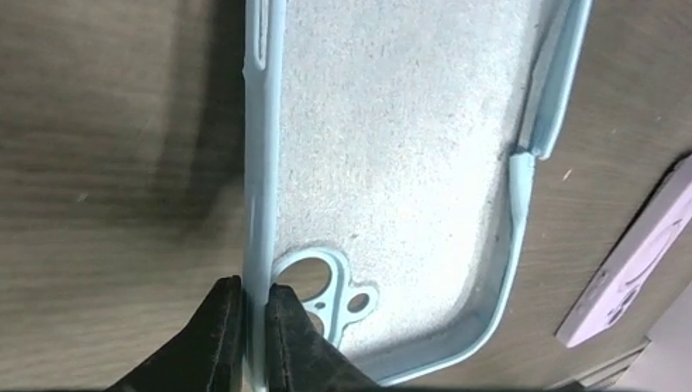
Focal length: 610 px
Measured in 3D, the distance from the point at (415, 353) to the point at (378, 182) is 0.059 m.
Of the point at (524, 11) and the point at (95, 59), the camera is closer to the point at (95, 59).
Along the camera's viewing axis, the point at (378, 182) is 0.147 m out.
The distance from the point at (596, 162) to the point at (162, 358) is 0.253 m.
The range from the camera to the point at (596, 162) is 0.297 m.
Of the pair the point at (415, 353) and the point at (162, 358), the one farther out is the point at (415, 353).
